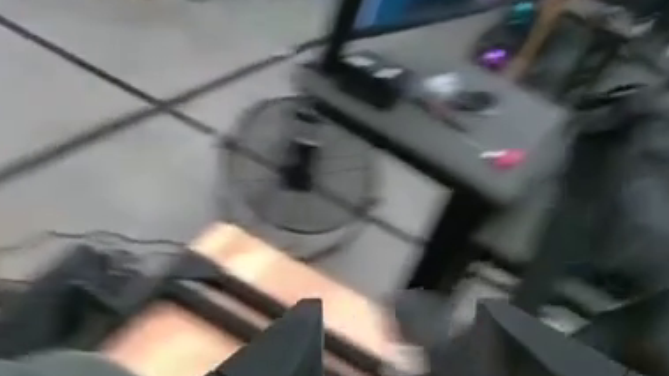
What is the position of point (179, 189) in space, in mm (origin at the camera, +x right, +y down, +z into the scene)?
(-621, 9, 2302)

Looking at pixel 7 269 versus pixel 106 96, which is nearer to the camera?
pixel 7 269

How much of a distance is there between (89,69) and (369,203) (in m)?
1.658

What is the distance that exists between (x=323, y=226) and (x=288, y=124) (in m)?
0.392

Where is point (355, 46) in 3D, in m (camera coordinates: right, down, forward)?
(0.041, -0.270, 1.114)

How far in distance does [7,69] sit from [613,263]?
2.855 meters

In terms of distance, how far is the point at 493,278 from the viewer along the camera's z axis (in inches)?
38.34

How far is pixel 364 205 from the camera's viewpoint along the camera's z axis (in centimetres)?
209.3

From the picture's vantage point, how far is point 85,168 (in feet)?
7.265

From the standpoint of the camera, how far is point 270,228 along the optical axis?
7.042 feet

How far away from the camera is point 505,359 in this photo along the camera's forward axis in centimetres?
8.7

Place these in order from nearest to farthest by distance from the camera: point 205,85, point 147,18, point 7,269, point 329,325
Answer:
point 329,325 → point 7,269 → point 205,85 → point 147,18

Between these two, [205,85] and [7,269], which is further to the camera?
[205,85]

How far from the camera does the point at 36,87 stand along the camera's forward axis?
2562mm

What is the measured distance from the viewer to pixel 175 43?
3473 mm

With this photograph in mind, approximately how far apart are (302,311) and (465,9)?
131.5 cm

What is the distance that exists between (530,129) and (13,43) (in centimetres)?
260.5

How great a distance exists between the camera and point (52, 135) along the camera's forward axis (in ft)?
7.575

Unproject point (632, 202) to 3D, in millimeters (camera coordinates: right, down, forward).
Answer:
(167, 8, 317)

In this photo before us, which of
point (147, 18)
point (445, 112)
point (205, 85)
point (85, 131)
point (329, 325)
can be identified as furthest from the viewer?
point (147, 18)

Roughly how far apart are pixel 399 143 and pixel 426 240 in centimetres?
17.9

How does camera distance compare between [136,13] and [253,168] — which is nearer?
[253,168]

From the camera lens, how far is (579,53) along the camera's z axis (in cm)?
338.0
